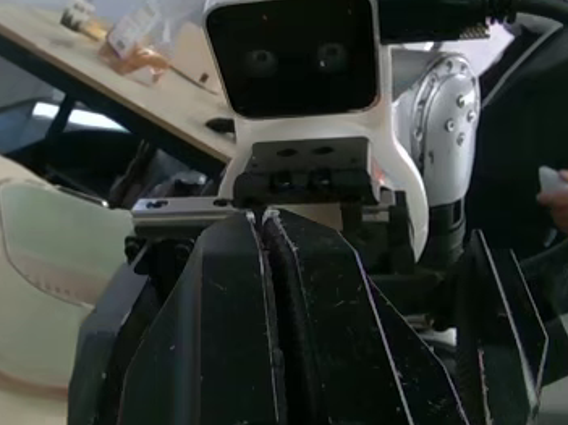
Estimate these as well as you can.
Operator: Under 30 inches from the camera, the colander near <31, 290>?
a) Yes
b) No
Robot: a
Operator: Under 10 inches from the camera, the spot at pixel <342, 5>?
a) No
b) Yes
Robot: b
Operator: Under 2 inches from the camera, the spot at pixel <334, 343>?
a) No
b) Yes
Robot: a
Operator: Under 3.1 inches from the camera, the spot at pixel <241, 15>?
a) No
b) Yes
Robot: a
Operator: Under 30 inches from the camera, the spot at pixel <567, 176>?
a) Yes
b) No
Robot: b
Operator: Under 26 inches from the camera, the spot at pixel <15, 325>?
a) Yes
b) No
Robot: a
